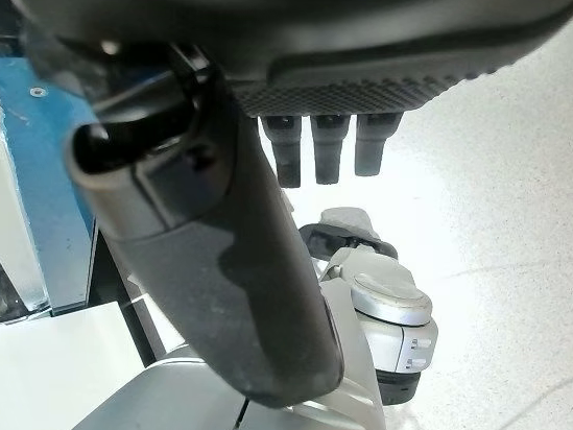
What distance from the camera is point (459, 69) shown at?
0.066 meters

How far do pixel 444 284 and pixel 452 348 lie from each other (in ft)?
0.410

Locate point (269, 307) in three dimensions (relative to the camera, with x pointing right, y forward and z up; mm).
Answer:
(-4, 71, -21)

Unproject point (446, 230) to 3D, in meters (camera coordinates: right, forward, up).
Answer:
(0.313, 0.603, -0.030)

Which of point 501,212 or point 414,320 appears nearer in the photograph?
point 414,320

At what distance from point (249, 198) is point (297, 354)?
0.152ft

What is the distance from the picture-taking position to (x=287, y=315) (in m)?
0.075

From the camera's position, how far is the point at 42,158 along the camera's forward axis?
225mm

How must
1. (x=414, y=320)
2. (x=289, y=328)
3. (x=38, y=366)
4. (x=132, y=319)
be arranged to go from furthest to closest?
(x=132, y=319), (x=38, y=366), (x=414, y=320), (x=289, y=328)

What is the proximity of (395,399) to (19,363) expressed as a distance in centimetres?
52.3

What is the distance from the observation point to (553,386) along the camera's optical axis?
21.16 inches

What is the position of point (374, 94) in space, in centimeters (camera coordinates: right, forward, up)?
(2.2, 7.9, 2.9)

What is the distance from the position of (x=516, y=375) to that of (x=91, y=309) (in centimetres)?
82.1

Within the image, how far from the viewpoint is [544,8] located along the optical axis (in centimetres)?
5.0

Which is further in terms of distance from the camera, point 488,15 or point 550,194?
point 550,194

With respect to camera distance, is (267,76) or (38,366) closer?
(267,76)

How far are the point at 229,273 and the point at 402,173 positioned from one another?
0.631 meters

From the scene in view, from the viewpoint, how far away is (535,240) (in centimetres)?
56.5

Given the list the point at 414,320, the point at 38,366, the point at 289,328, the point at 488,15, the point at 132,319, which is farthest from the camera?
the point at 132,319

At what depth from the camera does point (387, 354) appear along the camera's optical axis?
241 mm

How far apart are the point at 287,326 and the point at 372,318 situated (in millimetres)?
199

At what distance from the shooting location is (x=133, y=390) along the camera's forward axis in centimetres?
11.0

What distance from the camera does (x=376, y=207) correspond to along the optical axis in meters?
0.644
